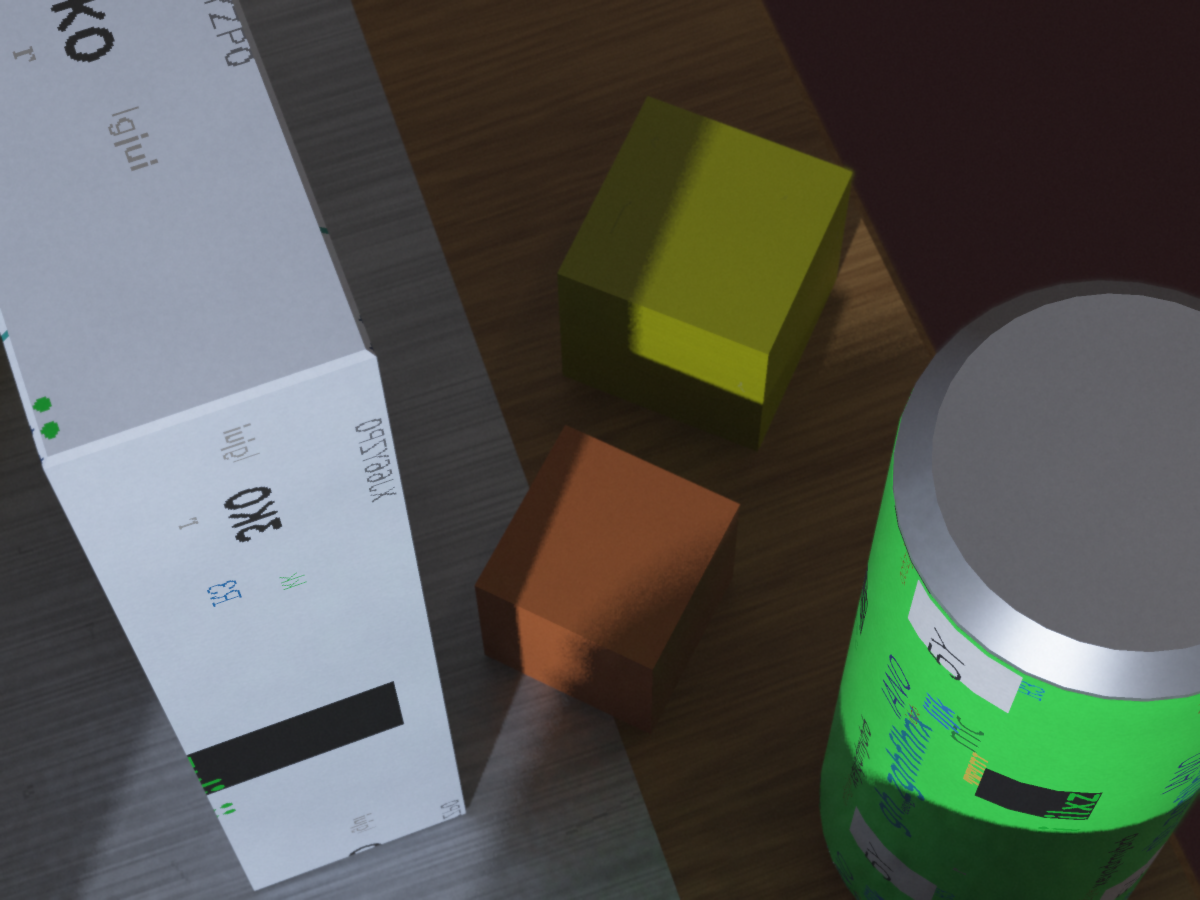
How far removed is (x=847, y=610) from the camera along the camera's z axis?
429 millimetres

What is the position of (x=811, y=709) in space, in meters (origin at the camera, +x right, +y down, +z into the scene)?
(0.035, 0.043, 0.421)

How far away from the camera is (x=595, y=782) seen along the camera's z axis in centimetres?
41.6

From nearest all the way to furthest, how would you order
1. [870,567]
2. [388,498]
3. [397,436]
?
1. [388,498]
2. [870,567]
3. [397,436]

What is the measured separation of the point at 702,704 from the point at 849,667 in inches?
2.80

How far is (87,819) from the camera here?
0.414 meters

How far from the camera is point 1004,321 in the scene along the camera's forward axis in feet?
0.987

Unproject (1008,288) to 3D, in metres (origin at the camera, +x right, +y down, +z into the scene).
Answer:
(0.228, -0.090, 1.428)

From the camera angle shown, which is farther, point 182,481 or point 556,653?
point 556,653

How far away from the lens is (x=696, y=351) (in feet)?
1.369

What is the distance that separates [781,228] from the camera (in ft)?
1.369

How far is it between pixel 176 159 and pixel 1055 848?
14.9cm

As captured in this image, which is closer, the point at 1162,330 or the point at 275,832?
the point at 1162,330

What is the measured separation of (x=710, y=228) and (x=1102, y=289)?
0.402 feet

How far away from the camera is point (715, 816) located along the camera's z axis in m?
0.414

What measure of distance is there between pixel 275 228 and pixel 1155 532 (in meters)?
0.104

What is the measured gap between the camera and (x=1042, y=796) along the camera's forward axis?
32.0cm

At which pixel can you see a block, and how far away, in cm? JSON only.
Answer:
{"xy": [607, 578], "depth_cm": 39.8}
